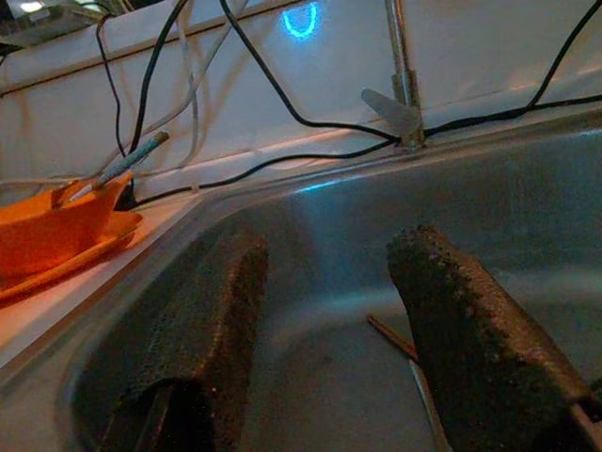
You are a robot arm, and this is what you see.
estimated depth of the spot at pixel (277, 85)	0.432 m.
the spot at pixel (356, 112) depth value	0.483 m.
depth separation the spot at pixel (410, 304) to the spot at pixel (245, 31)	0.370 m.
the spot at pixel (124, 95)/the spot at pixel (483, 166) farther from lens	The spot at pixel (124, 95).
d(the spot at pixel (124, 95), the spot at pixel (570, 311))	0.589 m.
